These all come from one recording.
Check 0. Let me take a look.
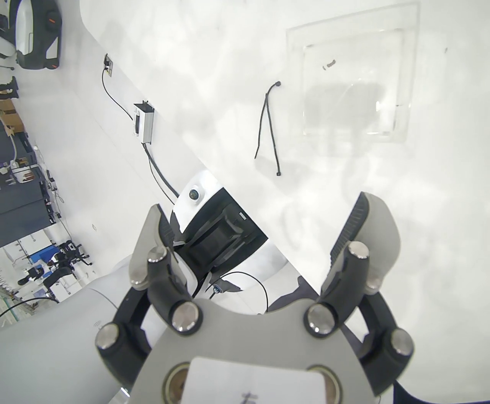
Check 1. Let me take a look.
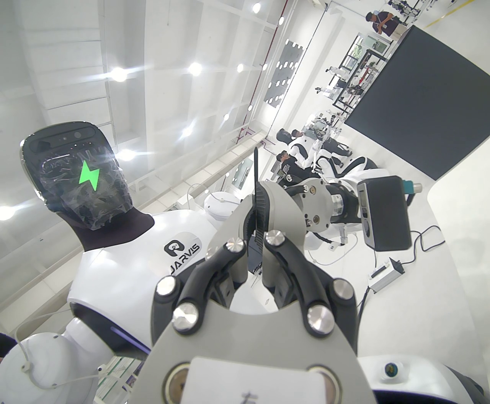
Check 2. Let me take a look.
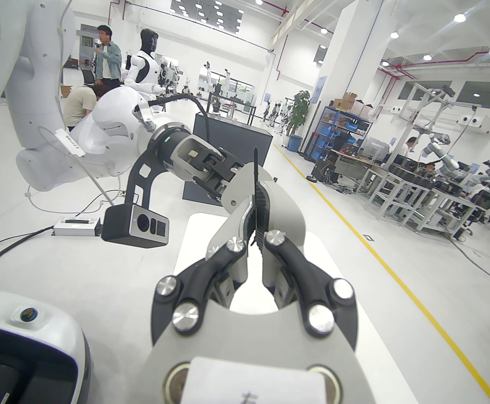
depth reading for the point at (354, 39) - 370.0cm
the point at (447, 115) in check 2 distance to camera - 361.1cm
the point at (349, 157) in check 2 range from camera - 375.8cm
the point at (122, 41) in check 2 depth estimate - 474.6cm
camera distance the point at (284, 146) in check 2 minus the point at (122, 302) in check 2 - 489.4cm
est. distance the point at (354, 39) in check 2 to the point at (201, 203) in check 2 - 459.6cm
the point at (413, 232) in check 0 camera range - 19.0cm
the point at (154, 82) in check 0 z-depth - 28.0cm
